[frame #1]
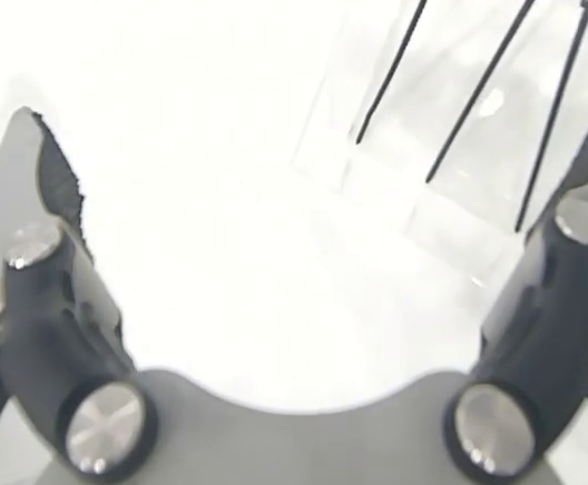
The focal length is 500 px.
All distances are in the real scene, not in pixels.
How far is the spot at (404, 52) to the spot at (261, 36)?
About 7.6 cm
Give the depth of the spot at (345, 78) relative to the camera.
About 21.1 cm
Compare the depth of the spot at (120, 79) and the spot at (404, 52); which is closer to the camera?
The spot at (404, 52)
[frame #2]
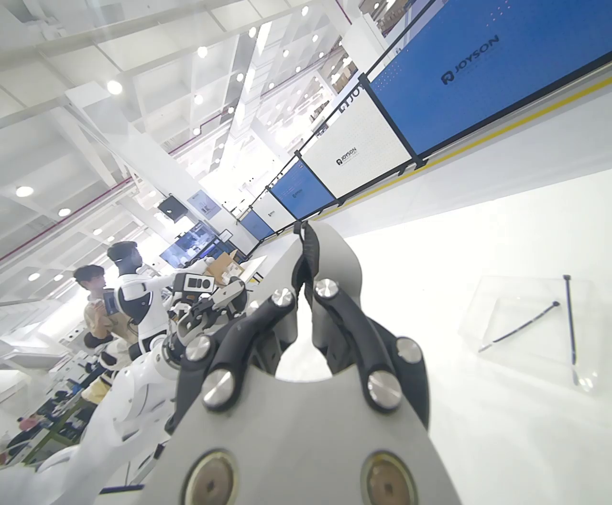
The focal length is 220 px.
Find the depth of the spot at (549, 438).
About 18.4 cm
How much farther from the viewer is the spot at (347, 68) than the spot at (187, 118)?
About 78.8 cm
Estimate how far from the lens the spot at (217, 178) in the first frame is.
About 28.0 cm
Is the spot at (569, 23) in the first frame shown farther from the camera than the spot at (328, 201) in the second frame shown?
No
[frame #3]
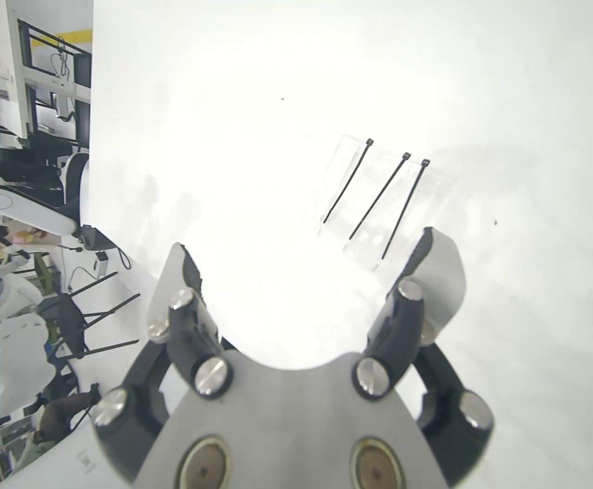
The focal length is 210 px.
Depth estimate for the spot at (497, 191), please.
About 16.3 cm
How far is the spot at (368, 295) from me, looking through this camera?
About 22.5 cm
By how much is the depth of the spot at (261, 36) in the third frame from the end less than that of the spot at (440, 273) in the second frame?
16.6 cm
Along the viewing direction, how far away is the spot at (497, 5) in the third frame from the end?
About 16.1 cm
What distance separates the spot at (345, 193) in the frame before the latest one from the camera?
About 332.9 cm
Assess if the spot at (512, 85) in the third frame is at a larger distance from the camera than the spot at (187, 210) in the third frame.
No
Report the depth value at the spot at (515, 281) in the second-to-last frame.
About 29.6 cm
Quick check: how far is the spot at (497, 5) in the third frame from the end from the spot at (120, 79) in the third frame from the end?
About 22.6 cm
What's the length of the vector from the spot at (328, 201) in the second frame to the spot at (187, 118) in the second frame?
About 378.9 cm
